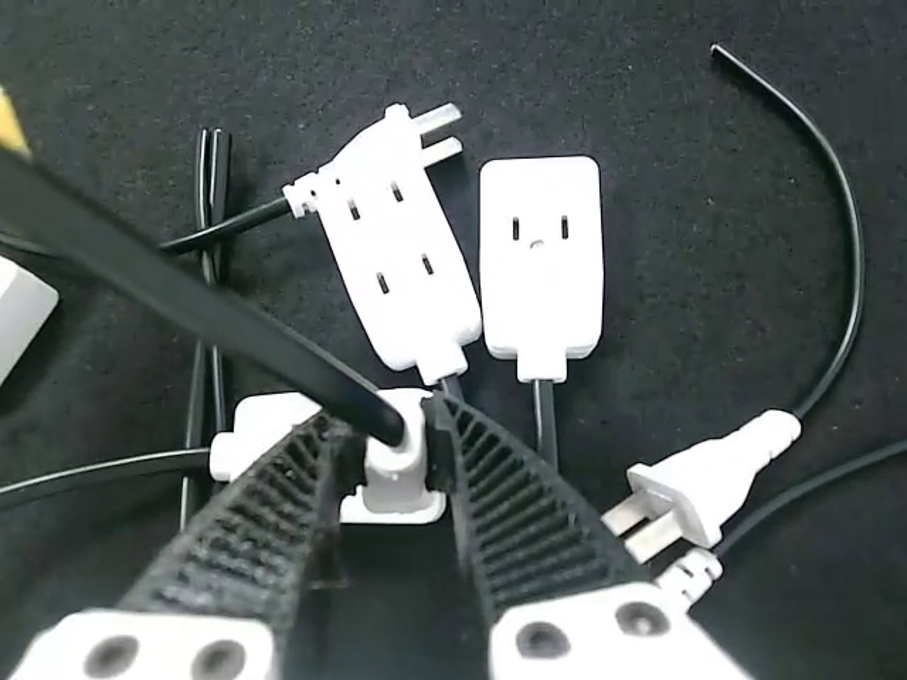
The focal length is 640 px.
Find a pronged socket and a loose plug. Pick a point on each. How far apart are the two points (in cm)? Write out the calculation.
Pronged socket: pixel (393, 261), depth ≈ 15.7 cm
Loose plug: pixel (696, 489), depth ≈ 13.4 cm
Gap in the image plane ≈ 8.2 cm
Depth gap = 15.7 − 13.4 = 2.3 cm
Distance = √(gap in the image plane² + depth gap²) = √(8.2² + 2.3²) = 8.5 cm
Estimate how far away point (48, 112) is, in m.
0.211
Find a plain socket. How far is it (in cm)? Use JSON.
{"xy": [540, 255], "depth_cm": 15.5}
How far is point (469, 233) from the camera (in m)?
0.180
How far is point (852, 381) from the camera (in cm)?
15.5
